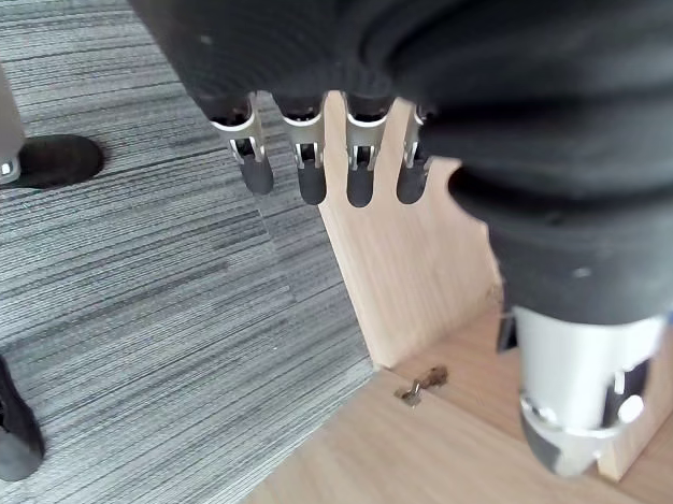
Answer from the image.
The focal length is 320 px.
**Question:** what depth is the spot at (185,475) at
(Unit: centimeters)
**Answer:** 55.3 cm

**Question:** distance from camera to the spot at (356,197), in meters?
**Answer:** 0.175 m

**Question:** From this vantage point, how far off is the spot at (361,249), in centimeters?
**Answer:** 63.8 cm

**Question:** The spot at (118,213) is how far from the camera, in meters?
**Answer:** 0.524 m

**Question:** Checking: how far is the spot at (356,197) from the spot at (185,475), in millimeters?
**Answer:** 616 mm

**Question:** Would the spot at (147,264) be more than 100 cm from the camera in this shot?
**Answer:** No

